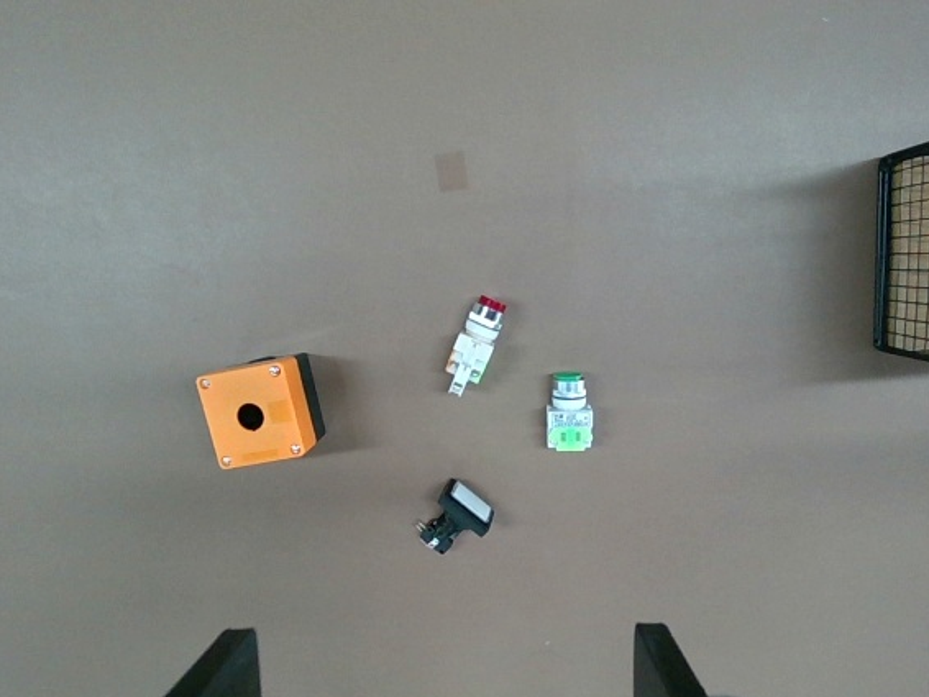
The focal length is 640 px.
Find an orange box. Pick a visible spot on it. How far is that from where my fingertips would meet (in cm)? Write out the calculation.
Where the fingertips would meet: pixel (451, 641), depth ≈ 16.4 cm
Orange box: pixel (261, 405), depth ≈ 49.8 cm
Ahead = object depth - fingertip depth = 49.8 - 16.4 = 33.4 cm
Right of the fingertips ≈ -16.9 cm
Down from the fingertips ≈ -5.8 cm
Total distance = √(ahead² + right² + down²) = √(33.4² + (-16.9)² + (-5.8)²) = 37.9 cm
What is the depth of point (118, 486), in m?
0.582
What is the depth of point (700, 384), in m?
0.549
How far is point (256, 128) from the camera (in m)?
0.515
